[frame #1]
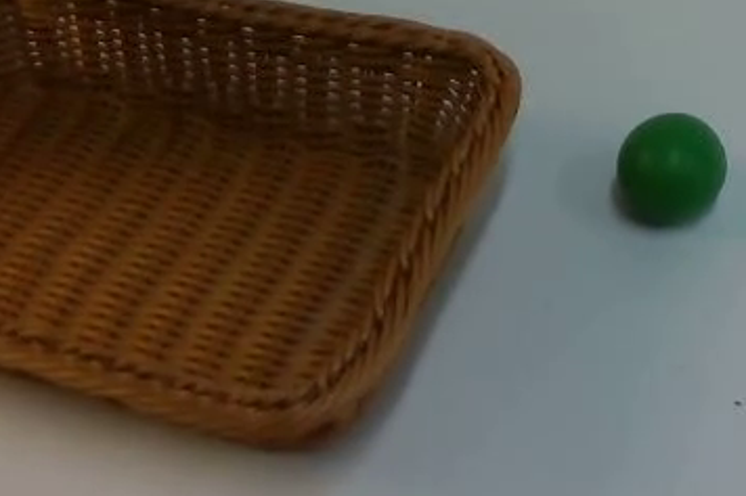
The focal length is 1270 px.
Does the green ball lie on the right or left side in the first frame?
right

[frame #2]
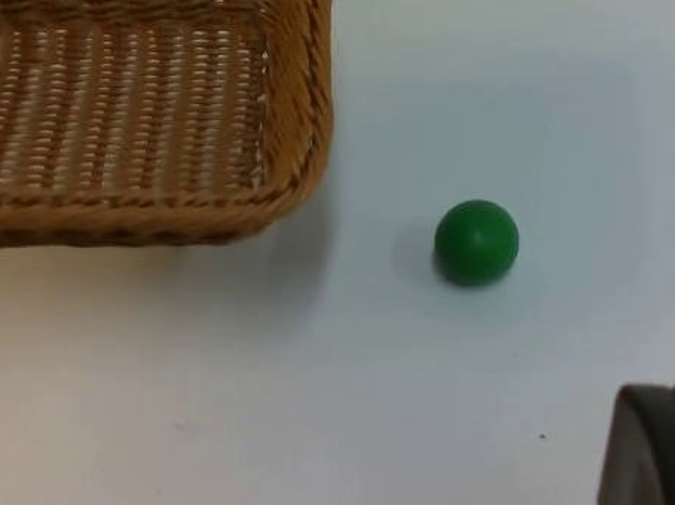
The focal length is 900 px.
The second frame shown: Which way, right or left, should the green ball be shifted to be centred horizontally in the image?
left

